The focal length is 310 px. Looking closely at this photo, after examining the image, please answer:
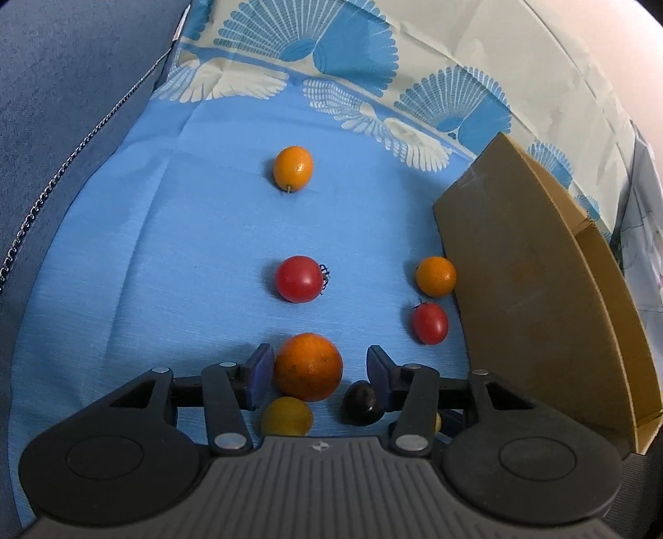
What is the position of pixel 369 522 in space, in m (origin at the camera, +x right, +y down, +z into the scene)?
(0.008, 0.040, 0.038)

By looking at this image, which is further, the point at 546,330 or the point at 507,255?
the point at 507,255

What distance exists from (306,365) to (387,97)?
0.46 metres

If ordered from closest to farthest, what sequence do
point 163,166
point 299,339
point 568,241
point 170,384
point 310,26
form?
point 170,384, point 299,339, point 568,241, point 163,166, point 310,26

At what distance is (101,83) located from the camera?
150 millimetres

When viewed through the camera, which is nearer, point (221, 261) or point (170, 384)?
point (170, 384)

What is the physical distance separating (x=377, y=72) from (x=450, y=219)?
0.27m

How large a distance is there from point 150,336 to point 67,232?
10.5 centimetres

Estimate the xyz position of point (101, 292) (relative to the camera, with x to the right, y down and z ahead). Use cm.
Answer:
(-13.5, 0.9, 15.3)

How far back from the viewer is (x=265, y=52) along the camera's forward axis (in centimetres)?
35.3

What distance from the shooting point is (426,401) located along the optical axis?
77mm

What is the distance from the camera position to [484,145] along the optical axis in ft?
1.72

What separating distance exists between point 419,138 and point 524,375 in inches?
15.22

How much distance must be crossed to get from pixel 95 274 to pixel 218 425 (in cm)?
15.4

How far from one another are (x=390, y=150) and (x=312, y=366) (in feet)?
1.10

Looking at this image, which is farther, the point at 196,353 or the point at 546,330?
the point at 546,330

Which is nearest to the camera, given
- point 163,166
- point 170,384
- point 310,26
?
point 170,384

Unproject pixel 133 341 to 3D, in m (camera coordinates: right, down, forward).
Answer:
(-0.107, 0.036, 0.148)

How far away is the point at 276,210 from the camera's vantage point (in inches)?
9.78

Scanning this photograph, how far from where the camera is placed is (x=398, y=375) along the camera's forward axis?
104 mm

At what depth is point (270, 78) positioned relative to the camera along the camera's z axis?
382 millimetres

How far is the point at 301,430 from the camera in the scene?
144mm

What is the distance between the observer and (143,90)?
0.793ft
